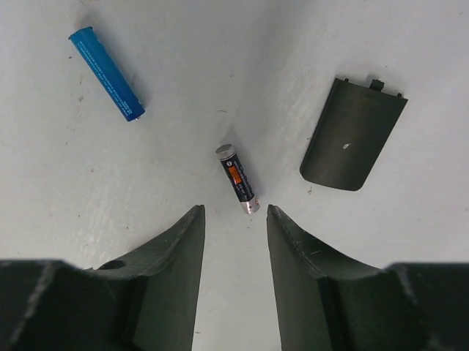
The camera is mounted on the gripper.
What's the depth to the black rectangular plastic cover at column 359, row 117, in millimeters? about 144 millimeters
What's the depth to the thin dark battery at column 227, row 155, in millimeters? about 150 millimeters
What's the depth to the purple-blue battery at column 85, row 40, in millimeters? about 122 millimeters
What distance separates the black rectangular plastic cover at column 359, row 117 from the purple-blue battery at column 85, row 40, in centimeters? about 13.2 centimeters
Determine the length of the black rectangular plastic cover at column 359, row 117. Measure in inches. about 2.3 inches
